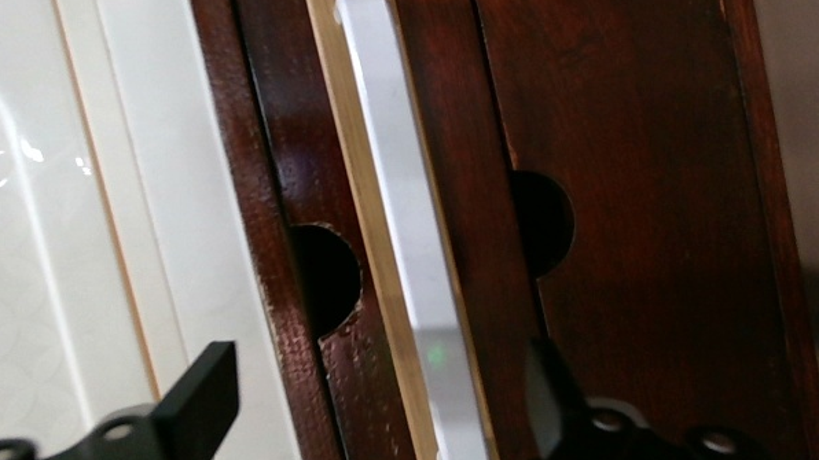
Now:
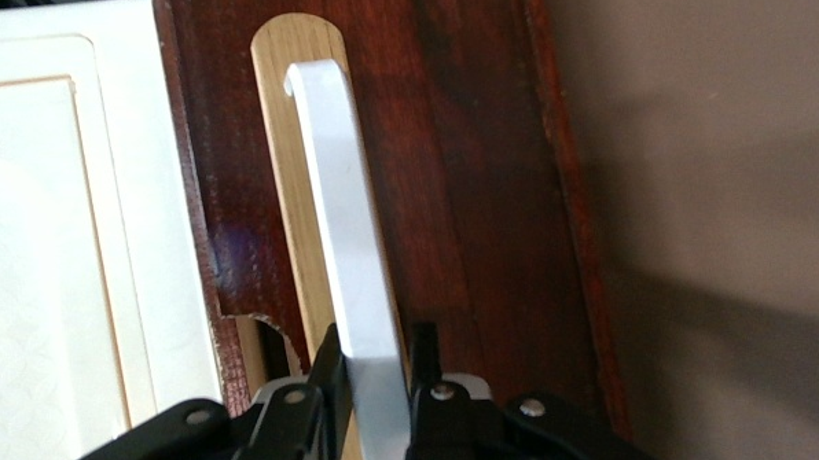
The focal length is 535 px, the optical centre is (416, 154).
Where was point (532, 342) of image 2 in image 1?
[695, 299]
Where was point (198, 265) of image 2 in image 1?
[236, 199]
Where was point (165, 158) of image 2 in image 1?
[181, 47]
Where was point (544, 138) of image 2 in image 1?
[716, 12]
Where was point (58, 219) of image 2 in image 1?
[39, 136]
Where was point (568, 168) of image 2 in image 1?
[749, 56]
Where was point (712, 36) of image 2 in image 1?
out of view
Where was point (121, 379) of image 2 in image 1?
[143, 353]
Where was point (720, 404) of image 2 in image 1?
out of view
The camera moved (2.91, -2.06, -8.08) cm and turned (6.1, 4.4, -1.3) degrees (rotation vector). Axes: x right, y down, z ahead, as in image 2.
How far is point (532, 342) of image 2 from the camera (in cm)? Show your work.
In image 1: (695, 299)
Lens distortion: small
Corrected for the turn = (695, 299) rotated by (-6.1, -4.4, 1.3) degrees = (649, 362)
Disparity in x = 649 - 532 = 117 px
Pixels from centre = 649 - 416 = 233 px
Depth = (focal length × move right - pixels from centre × move ahead) / disparity = (535 × 2.91 - 233 × (-8.08)) / 117 = (1556.85 - (-1882.64)) / 117 = 3439.49 / 117 = 29.4 cm
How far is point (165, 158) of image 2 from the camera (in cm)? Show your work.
In image 1: (181, 47)
Lens distortion: small
Corrected for the turn = (181, 47) rotated by (-6.1, -4.4, 1.3) degrees = (136, 97)
Disparity in y = 97 - 158 = -61 px
Pixels from centre = 97 - 154 = -57 px
Depth = (focal length × move down - pixels from centre × move ahead) / disparity = (535 × (-2.06) - (-57) × (-8.08)) / (-61) = (-1102.1 - 460.56) / (-61) = -1562.66 / (-61) = 25.6 cm
